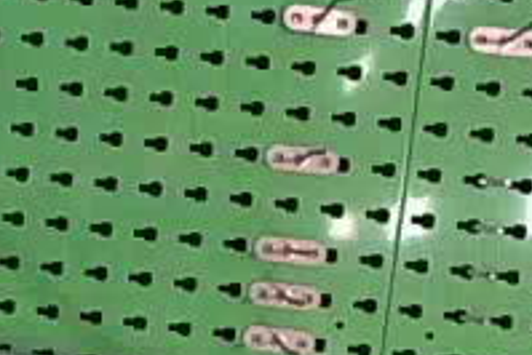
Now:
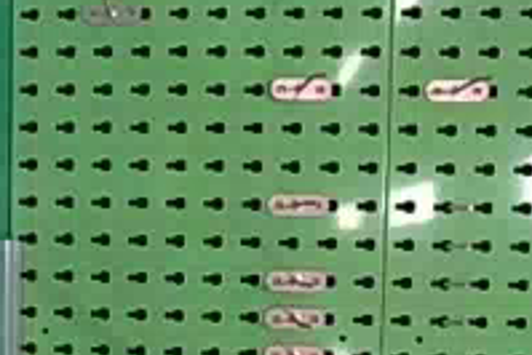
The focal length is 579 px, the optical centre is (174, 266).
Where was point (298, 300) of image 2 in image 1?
[290, 274]
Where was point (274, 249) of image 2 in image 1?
[268, 210]
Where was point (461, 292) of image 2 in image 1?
[484, 283]
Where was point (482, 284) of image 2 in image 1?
[510, 276]
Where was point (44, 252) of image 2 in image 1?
out of view
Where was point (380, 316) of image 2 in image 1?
[387, 303]
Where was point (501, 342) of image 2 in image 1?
[526, 348]
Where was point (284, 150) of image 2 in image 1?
[292, 93]
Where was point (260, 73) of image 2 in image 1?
out of view
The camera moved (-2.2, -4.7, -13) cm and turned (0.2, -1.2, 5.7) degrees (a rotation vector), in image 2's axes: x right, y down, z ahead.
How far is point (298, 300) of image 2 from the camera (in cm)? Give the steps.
In image 1: (290, 274)
Lens distortion: small
Without the rotation = (290, 274) rotated by (-0.2, 1.2, -5.7) degrees = (303, 264)
Disparity in y = 264 - 300 = -36 px
Pixels from centre = 264 - 266 = -2 px
Depth = (focal length · move down - pixels from centre · move ahead) / disparity = (579 · (-4.7) - (-2) · (-13)) / (-36) = (-2721.3 - 26) / (-36) = -2747.3 / (-36) = 76.3 cm
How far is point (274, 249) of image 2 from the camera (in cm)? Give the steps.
In image 1: (268, 210)
Lens distortion: small
Without the rotation = (268, 210) rotated by (-0.2, 1.2, -5.7) degrees = (274, 202)
Disparity in y = 202 - 249 = -47 px
Pixels from centre = 202 - 266 = -64 px
Depth = (focal length · move down - pixels from centre · move ahead) / disparity = (579 · (-4.7) - (-64) · (-13)) / (-47) = (-2721.3 - 832) / (-47) = -3553.3 / (-47) = 75.6 cm
